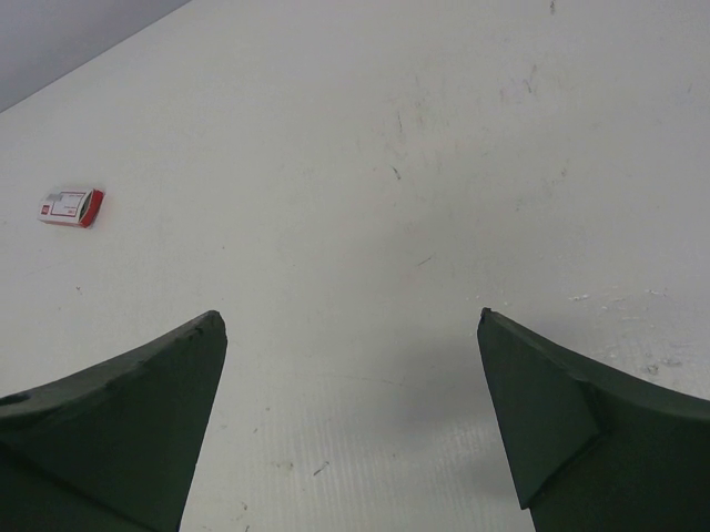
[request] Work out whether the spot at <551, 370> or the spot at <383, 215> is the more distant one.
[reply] The spot at <383, 215>.
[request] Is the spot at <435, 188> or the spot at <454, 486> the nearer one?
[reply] The spot at <454, 486>.
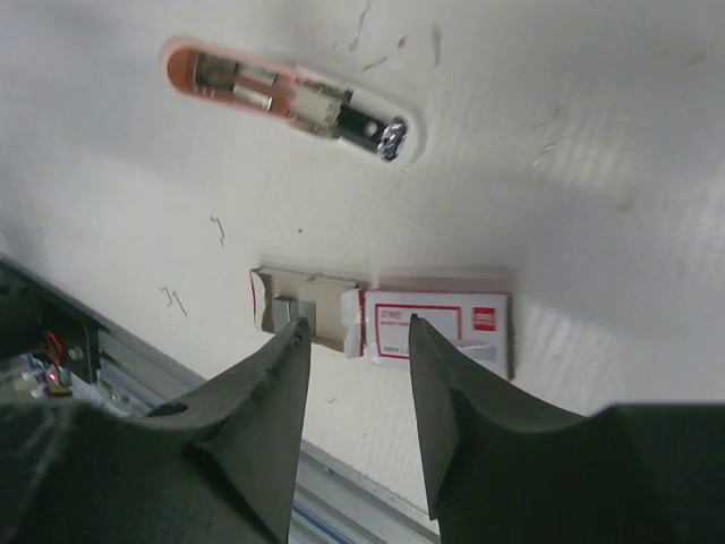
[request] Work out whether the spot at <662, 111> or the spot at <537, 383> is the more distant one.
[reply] The spot at <537, 383>.
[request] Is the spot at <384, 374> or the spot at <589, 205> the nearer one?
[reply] The spot at <589, 205>.
